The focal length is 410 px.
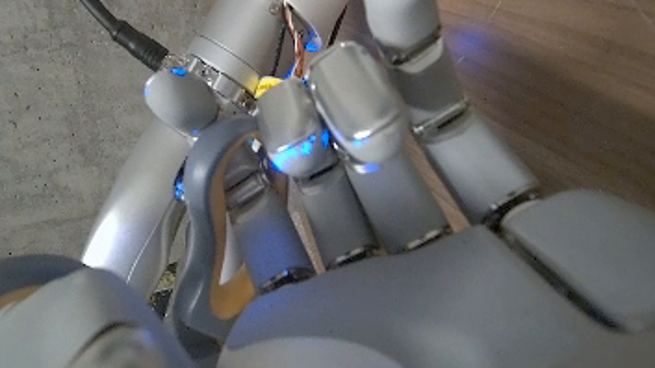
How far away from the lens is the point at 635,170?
0.162 meters

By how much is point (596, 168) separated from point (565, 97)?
2.8 centimetres

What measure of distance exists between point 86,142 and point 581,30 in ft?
2.942

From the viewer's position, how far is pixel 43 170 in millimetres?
806

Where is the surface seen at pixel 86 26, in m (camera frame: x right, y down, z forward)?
(-0.464, -0.276, 0.722)

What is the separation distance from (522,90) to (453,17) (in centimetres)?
5.3

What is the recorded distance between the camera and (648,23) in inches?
5.80

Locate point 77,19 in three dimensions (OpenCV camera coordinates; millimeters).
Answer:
(-476, -285, 711)

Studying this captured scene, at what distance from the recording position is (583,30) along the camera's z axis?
0.544 ft

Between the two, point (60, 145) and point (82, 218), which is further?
point (82, 218)

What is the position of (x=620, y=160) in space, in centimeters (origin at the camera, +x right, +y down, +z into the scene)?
(10.5, -0.9, 16.6)

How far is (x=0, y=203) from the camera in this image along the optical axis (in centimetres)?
79.8

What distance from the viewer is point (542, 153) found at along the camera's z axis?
0.193 m

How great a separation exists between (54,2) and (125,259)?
0.721 m

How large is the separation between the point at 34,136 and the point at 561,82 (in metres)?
0.912

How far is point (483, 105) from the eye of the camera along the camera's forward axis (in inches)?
8.53

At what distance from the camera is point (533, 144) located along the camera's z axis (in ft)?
0.643

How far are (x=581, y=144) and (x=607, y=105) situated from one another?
1.7 centimetres

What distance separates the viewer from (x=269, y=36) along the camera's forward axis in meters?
0.214
